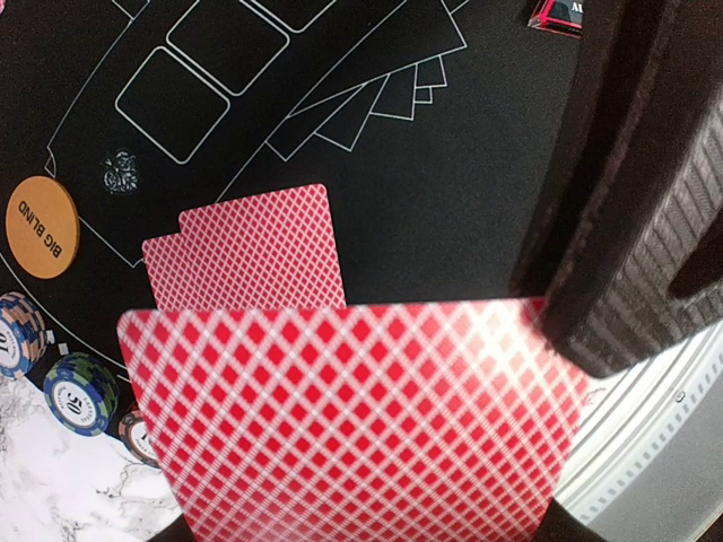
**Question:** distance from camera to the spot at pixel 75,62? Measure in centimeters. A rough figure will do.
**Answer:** 12 centimeters or so.

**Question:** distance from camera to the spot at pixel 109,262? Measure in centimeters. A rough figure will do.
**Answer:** 15 centimeters or so.

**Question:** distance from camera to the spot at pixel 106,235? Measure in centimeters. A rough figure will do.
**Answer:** 14 centimeters or so.

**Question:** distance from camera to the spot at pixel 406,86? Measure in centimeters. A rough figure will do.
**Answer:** 14 centimeters or so.

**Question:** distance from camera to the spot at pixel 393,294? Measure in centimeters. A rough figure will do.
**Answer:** 17 centimeters or so.

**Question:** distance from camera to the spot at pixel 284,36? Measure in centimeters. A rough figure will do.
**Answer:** 13 centimeters or so.

